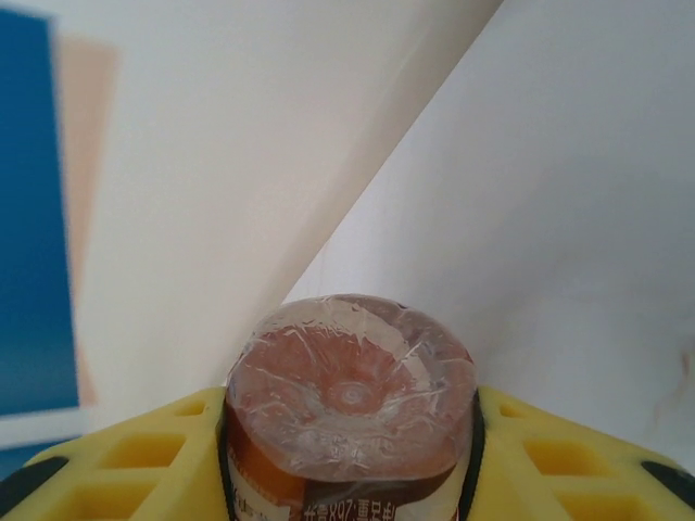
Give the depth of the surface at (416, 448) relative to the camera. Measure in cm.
7.2
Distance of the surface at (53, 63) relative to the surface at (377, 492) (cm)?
14.8
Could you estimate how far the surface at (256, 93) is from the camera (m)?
0.155
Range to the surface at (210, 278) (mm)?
260
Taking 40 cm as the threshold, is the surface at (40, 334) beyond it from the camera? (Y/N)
N
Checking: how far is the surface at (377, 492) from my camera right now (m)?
0.068
